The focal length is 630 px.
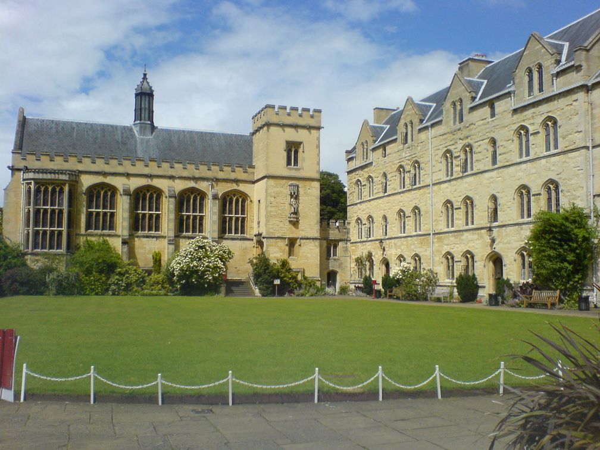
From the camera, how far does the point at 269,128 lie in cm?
4000

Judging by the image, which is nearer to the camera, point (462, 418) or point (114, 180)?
point (462, 418)

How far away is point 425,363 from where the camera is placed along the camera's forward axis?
1141 centimetres

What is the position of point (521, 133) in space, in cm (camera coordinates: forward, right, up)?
(2923, 1026, 424)

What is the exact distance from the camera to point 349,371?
1059 cm

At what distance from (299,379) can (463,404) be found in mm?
2503

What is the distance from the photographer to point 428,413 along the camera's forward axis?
8375 mm

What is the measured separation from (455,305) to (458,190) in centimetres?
784

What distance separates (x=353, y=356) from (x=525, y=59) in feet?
70.6

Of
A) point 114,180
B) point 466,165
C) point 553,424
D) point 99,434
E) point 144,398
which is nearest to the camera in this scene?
point 553,424

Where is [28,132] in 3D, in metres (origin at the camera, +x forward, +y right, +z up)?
(39.41, -16.96, 5.79)

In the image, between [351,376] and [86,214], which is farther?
[86,214]

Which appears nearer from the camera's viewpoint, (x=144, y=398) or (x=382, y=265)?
(x=144, y=398)

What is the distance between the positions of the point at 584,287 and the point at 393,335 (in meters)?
13.3

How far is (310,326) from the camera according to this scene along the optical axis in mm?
17828

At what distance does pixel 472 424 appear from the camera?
7.81 metres

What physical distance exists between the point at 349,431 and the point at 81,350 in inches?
277

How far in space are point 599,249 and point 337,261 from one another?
69.7ft

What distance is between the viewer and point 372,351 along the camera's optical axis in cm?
1280

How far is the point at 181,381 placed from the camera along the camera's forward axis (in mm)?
9578

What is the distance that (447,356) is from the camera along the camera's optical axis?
39.8 ft

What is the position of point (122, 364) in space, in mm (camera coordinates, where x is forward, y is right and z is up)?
(10906, -3065, -2416)

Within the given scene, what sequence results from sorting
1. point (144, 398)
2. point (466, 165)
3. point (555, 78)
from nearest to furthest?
1. point (144, 398)
2. point (555, 78)
3. point (466, 165)
